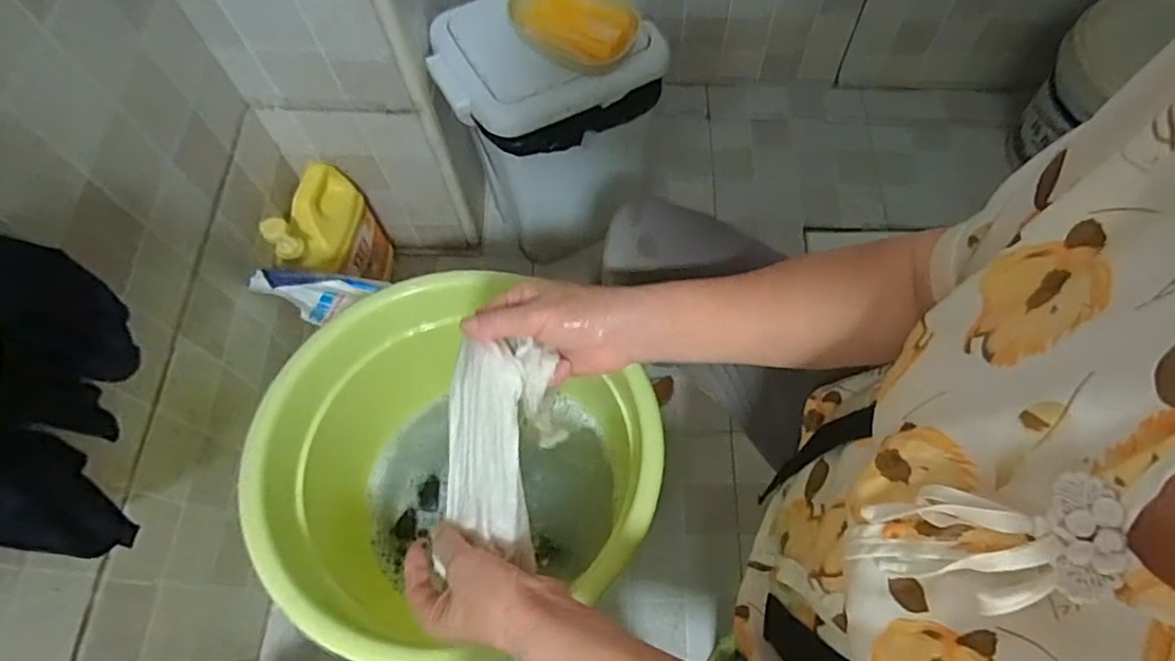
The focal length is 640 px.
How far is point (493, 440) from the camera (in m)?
0.451
